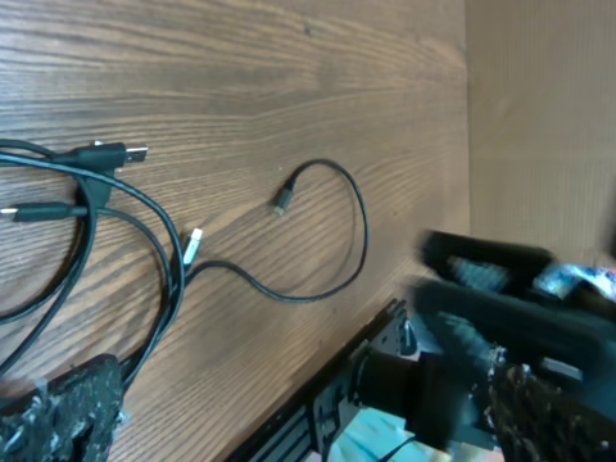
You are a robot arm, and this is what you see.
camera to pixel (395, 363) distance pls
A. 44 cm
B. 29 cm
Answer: A
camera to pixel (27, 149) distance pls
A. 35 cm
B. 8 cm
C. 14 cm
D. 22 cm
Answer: D
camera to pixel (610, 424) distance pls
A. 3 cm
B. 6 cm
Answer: B
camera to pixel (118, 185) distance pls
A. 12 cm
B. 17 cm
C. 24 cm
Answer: C
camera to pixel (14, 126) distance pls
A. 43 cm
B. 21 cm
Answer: B
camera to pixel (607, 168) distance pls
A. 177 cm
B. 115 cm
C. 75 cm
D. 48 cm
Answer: C
